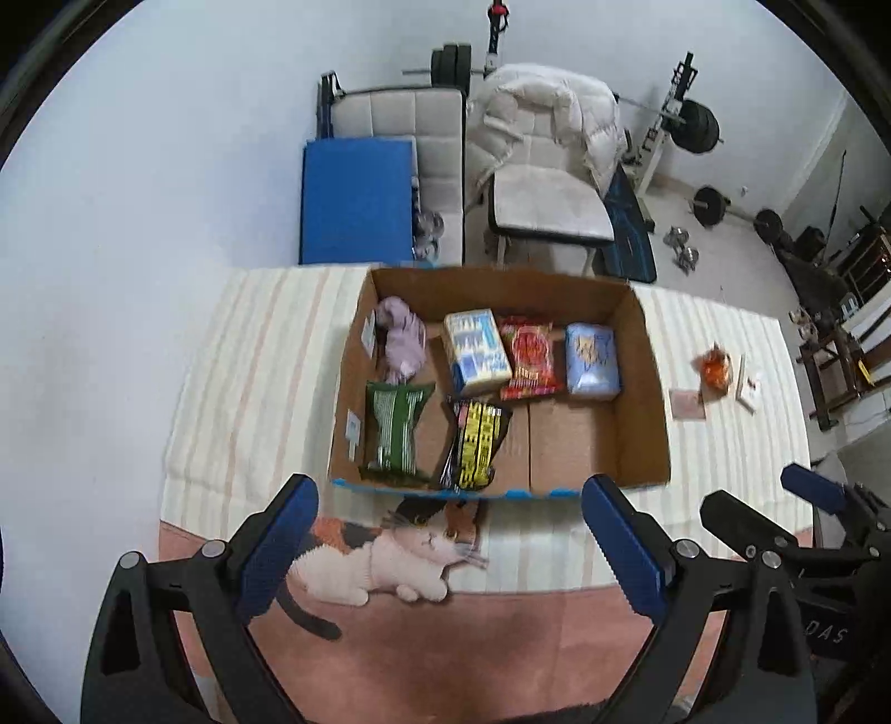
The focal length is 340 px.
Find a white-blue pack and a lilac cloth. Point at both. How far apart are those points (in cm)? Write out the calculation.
White-blue pack: at (478, 350), depth ≈ 39.8 cm
Lilac cloth: at (401, 340), depth ≈ 40.2 cm
Offset in the image plane ≈ 9.1 cm
Depth offset = 40.2 - 39.8 = 0.4 cm
Distance = sqrt(offset in the image plane^2 + depth offset^2) = sqrt(9.1^2 + 0.4^2) = 9.1 cm
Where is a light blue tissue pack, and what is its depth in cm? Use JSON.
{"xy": [592, 360], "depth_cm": 41.3}
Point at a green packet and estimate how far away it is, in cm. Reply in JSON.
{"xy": [394, 426], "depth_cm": 35.3}
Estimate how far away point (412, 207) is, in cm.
93.9
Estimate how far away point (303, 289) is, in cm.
50.2
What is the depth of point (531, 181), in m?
1.06
